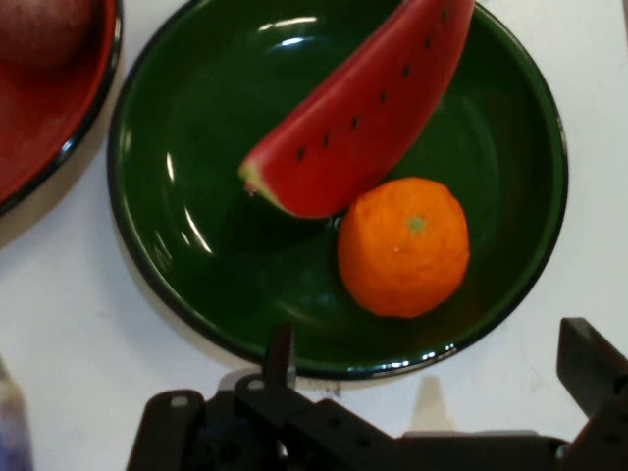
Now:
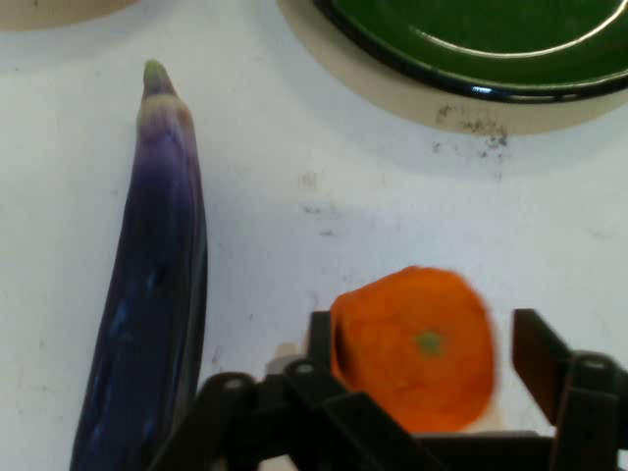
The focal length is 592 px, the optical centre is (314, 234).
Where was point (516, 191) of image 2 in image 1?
hidden
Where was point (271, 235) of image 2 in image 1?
out of view
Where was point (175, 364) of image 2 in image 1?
out of view
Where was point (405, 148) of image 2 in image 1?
hidden
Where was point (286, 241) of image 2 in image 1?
out of view
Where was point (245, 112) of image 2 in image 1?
[85, 375]
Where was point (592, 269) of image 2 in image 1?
out of view
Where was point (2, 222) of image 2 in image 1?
out of view
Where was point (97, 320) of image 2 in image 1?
out of view
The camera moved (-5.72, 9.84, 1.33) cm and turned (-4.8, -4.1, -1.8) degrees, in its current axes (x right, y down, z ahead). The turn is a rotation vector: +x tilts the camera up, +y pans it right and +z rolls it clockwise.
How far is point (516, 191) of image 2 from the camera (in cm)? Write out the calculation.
In image 1: hidden, so can't triangulate
Depth by eye ≈ 27.4 cm
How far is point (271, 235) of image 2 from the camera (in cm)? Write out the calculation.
In image 1: out of view, so can't triangulate
Depth by eye ≈ 27.0 cm
